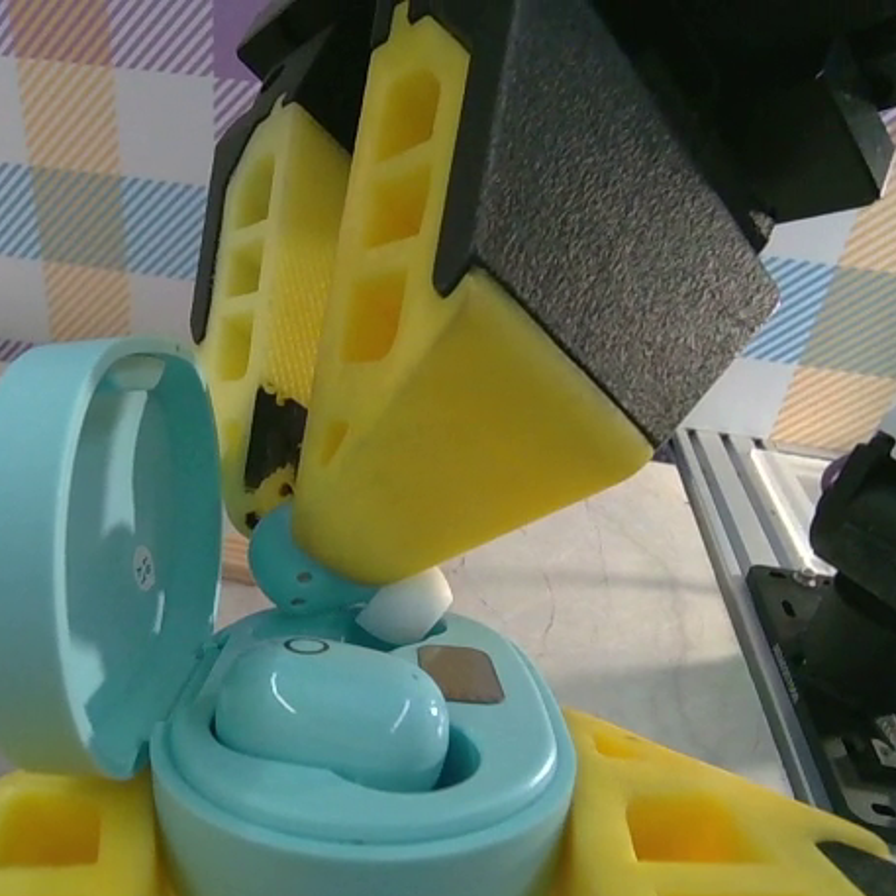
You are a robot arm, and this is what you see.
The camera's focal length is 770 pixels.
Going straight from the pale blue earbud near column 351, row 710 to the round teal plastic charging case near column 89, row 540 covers 3 centimetres.
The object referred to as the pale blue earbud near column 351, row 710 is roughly 2 centimetres long.
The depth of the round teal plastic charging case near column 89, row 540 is 7 centimetres.
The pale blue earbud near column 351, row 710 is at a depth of 6 centimetres.
